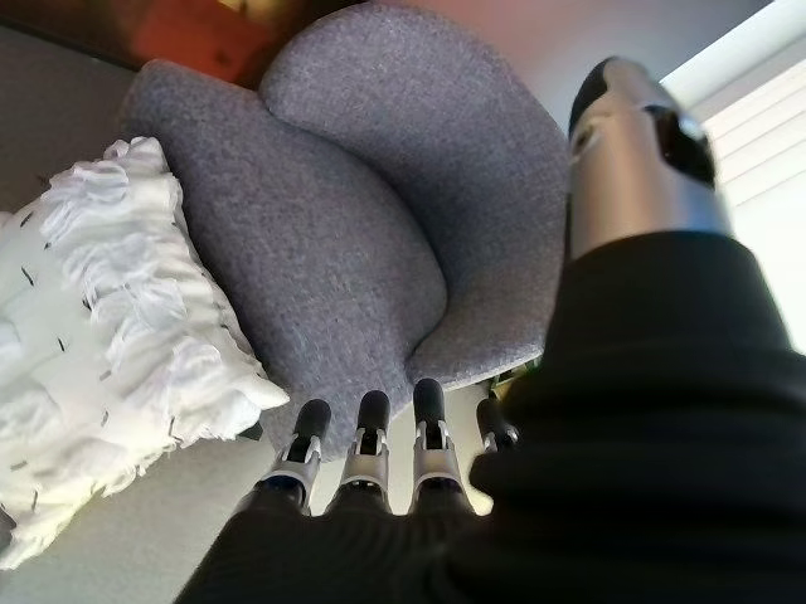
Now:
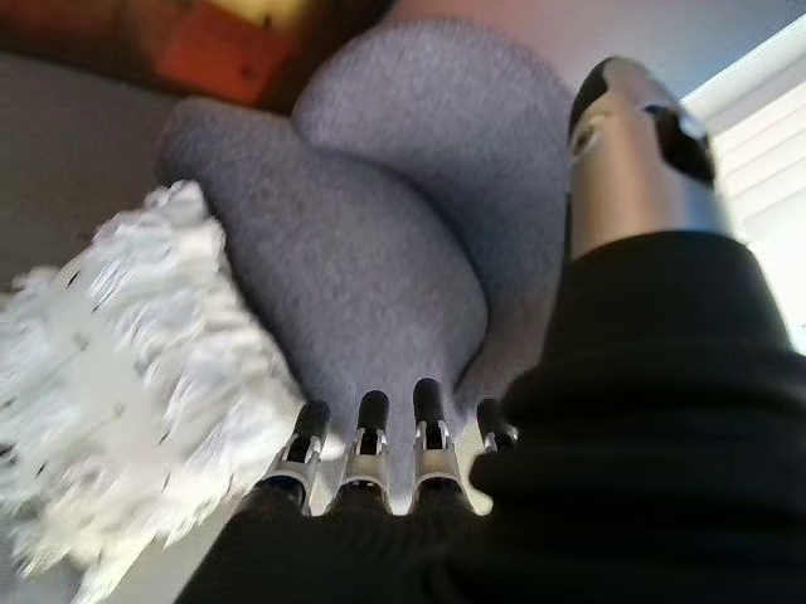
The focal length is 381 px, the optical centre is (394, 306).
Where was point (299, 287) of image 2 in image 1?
[253, 244]
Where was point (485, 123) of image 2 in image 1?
[448, 115]
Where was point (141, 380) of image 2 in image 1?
[86, 318]
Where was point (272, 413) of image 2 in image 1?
[218, 357]
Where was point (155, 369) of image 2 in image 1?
[101, 308]
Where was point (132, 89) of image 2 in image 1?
[103, 64]
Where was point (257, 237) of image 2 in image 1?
[214, 194]
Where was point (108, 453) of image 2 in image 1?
[47, 390]
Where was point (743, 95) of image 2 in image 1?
[691, 109]
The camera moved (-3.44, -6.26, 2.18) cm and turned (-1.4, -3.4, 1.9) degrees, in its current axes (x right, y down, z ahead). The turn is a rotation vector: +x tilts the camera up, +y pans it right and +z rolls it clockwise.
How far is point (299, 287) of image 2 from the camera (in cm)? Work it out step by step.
Same point in image 1: (253, 244)
Lens distortion: small
With the camera's turn undone = (253, 244) rotated by (1.4, 3.4, -1.9) degrees = (276, 240)
Disparity in y = 240 - 287 = -47 px
Pixels from centre = 240 - 306 = -66 px
Depth = (focal length · move down - pixels from centre · move ahead) / disparity = (381 · (-6.26) - (-66) · 2.18) / (-47) = (-2385.06 - (-143.88)) / (-47) = -2241.18 / (-47) = 47.7 cm
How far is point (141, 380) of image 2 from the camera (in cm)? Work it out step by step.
Same point in image 1: (86, 318)
Lens distortion: small
With the camera's turn undone = (86, 318) rotated by (1.4, 3.4, -1.9) degrees = (122, 318)
Disparity in y = 318 - 380 = -62 px
Pixels from centre = 318 - 306 = 12 px
Depth = (focal length · move down - pixels from centre · move ahead) / disparity = (381 · (-6.26) - 12 · 2.18) / (-62) = (-2385.06 - 26.16) / (-62) = -2411.22 / (-62) = 38.9 cm
